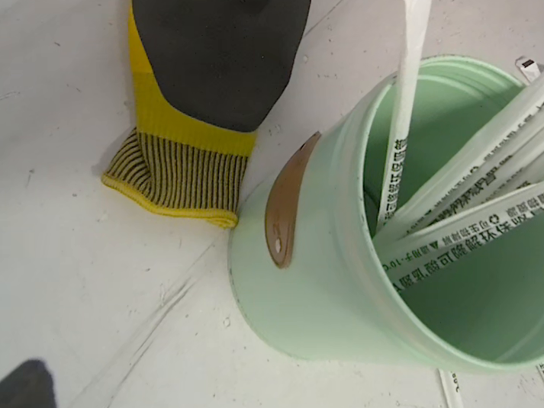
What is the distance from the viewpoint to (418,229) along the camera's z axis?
0.238 metres

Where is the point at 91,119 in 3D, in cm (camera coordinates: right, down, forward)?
(-9.9, -4.6, 29.2)

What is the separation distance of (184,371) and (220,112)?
128 mm

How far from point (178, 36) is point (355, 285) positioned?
18.6cm

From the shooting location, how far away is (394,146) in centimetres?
19.7

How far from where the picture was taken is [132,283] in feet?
0.935

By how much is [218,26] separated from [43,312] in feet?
0.561

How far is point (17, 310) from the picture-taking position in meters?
0.267

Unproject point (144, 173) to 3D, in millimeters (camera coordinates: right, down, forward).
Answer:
(-67, -17, 284)

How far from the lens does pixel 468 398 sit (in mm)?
337

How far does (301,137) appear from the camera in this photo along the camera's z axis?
13.08 inches

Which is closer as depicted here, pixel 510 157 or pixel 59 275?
pixel 510 157

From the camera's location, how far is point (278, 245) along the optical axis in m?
0.226

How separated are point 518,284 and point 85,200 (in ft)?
0.707

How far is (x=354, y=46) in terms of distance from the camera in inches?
14.18

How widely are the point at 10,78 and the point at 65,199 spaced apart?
0.225 ft

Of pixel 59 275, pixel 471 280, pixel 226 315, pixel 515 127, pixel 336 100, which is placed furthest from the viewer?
pixel 336 100

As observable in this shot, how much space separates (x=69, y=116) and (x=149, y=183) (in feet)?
0.188

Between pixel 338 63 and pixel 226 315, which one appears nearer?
pixel 226 315

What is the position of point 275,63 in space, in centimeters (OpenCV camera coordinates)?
(0.2, -8.2, 31.0)

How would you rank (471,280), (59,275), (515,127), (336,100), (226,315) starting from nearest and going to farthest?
(515,127) < (471,280) < (59,275) < (226,315) < (336,100)

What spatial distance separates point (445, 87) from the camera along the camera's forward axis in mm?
200

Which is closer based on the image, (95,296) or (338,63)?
(95,296)
